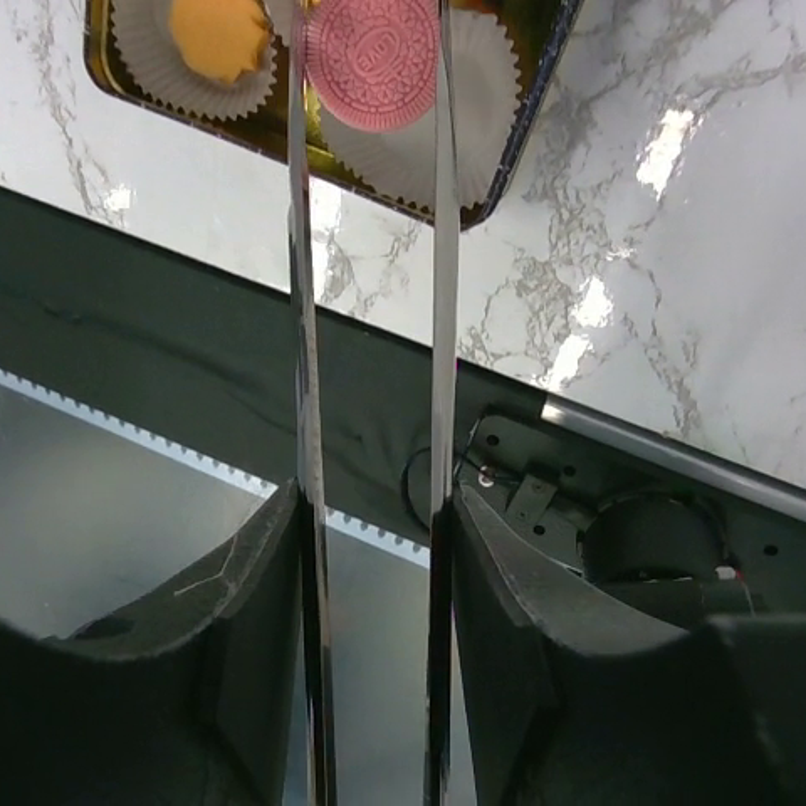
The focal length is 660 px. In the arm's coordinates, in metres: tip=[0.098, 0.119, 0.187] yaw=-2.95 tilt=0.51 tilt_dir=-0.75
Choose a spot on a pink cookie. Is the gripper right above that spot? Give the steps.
Pink cookie: at (371, 49)
Spot straight below the gripper: (502, 284)
Error right in the picture ~ -0.026 m
Error up in the picture ~ 0.093 m
Picture right, in the arm's axes = (cos(yaw), sin(yaw)) = (cos(-2.95), sin(-2.95)) = (-0.982, -0.190)
Picture up, in the arm's axes = (-sin(yaw), cos(yaw)) = (0.190, -0.982)
Move = error right * picture right + error up * picture up = -0.026 * (-0.982, -0.190) + 0.093 * (0.190, -0.982) = (0.043, -0.086) m
New position = tip + move = (0.098, 0.119) + (0.043, -0.086) = (0.141, 0.033) m
Length of the move = sqrt(0.043**2 + (-0.086)**2) = 0.096 m
Lined up (within 0.02 m)? 0.096 >= 0.02, so no
